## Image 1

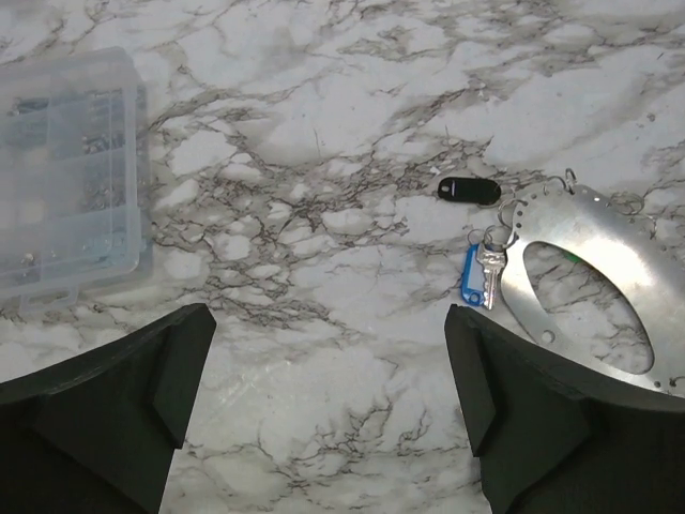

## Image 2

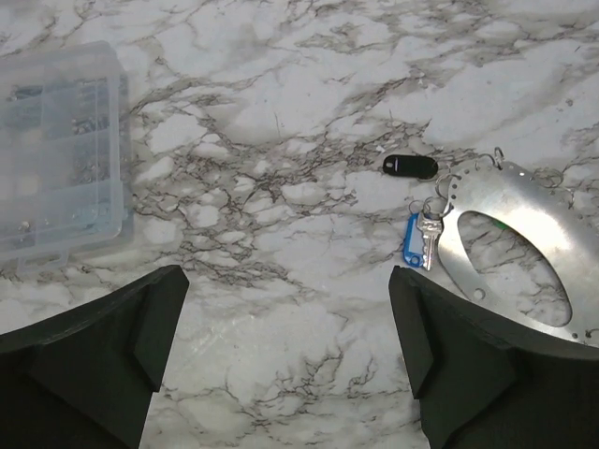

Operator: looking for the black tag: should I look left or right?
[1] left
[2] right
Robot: [2]
